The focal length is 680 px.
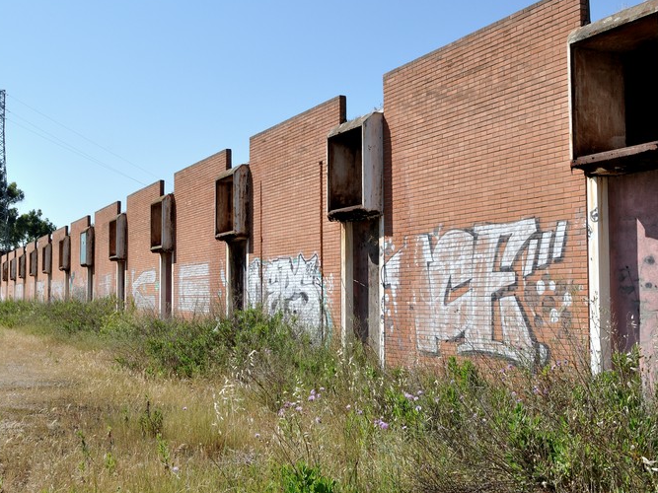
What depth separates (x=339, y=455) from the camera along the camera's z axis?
5123 millimetres

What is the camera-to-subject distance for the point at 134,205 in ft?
74.2

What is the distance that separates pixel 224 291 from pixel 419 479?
1172cm

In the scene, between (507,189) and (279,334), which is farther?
(279,334)

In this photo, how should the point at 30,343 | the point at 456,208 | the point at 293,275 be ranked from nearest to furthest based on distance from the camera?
the point at 456,208 < the point at 293,275 < the point at 30,343

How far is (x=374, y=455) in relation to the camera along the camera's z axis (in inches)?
196

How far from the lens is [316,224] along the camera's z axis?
39.6ft

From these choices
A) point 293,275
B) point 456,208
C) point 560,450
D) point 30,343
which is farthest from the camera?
point 30,343

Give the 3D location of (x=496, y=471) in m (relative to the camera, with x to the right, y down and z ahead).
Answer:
(1.04, 1.39, 4.24)

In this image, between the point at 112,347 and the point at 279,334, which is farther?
the point at 112,347

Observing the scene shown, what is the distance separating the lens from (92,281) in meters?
28.3

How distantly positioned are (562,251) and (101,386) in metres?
6.78

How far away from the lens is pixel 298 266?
12626 millimetres

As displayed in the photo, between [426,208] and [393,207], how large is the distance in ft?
2.81

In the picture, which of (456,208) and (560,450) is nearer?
(560,450)

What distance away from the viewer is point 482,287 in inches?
319

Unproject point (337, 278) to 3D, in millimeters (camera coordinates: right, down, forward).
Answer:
(149, 528, 11306)

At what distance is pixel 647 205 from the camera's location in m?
6.67

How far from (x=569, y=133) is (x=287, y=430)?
4.26 m

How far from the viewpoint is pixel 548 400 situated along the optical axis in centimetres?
467

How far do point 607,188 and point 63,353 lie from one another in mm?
12429

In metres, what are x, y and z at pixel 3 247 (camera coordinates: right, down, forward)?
(-26.95, 0.11, 57.05)

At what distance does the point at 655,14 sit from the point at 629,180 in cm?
159
